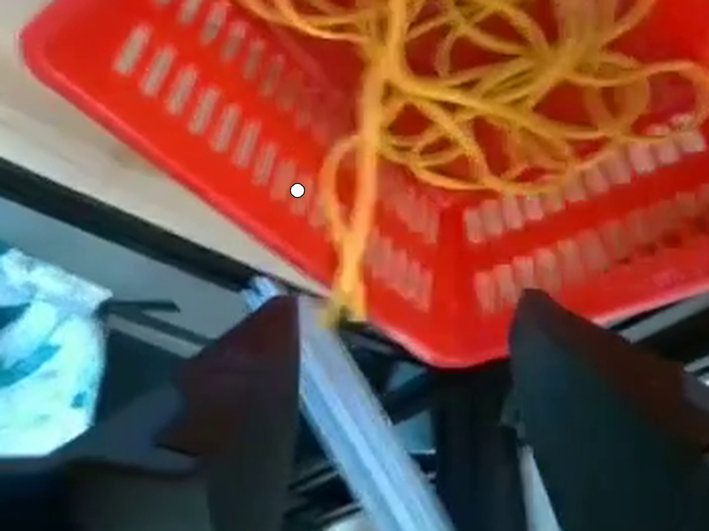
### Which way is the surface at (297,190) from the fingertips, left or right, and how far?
left 2.5 centimetres

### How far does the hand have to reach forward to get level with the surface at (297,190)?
about 6.9 centimetres

